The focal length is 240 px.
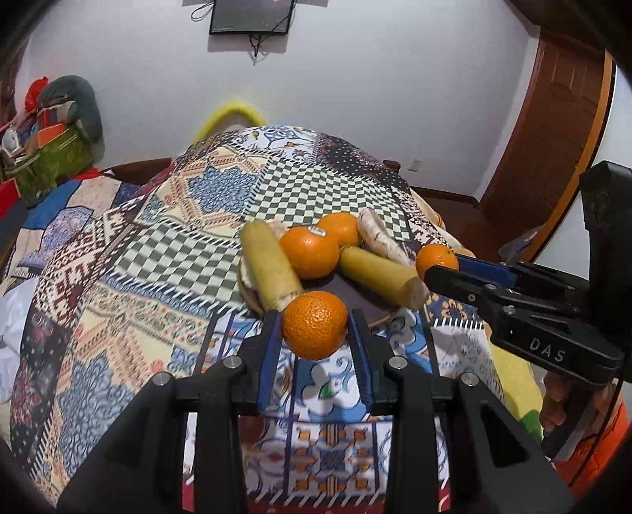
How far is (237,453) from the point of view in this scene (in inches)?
1.65

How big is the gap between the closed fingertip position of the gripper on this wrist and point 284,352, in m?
0.092

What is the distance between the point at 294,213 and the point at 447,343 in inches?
11.10

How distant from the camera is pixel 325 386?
18.3 cm

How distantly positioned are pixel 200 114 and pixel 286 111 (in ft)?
1.605

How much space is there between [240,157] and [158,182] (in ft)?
0.656

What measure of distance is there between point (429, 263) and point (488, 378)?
0.584ft

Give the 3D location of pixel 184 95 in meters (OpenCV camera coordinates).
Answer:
(-0.709, -0.856, 0.953)

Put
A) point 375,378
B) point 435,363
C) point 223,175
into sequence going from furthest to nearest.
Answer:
point 223,175, point 435,363, point 375,378

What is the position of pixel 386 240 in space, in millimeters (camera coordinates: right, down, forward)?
(76, -16, 258)

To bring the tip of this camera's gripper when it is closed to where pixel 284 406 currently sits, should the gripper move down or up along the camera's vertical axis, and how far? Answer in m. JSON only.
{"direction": "down", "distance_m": 0.084}

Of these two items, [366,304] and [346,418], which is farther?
[366,304]

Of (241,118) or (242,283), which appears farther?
(241,118)

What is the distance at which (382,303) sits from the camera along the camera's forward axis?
0.792 feet

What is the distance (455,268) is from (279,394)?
0.165 m

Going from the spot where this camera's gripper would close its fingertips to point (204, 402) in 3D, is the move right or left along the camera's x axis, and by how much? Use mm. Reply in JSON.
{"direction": "left", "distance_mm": 32}

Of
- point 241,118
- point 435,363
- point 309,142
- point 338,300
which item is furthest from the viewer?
point 241,118

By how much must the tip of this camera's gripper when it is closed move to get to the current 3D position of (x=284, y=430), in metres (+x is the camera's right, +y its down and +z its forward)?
(-0.024, 0.098, 0.018)

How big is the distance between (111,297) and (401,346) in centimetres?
30.2

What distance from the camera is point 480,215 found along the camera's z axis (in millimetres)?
1843

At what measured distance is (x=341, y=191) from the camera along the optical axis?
0.450 metres

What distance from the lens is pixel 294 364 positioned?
19.4 centimetres

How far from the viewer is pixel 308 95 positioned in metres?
1.139

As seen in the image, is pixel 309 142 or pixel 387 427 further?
pixel 309 142

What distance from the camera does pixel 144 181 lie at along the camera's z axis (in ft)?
2.190

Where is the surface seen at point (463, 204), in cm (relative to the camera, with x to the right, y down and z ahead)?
(135.5, -47.1, 192.5)

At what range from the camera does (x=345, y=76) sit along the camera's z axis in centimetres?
108.0
